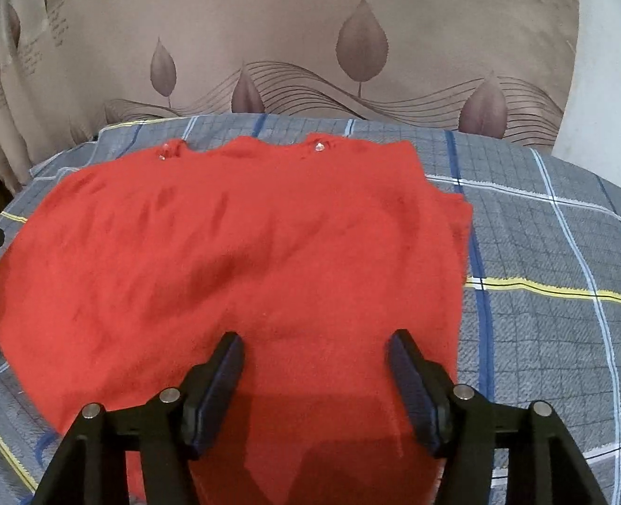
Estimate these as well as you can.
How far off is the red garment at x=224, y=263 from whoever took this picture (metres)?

0.141

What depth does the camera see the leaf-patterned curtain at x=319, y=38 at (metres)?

0.237

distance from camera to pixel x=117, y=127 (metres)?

0.371

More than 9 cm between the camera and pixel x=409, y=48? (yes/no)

yes

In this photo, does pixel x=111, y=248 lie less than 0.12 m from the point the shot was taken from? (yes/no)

no

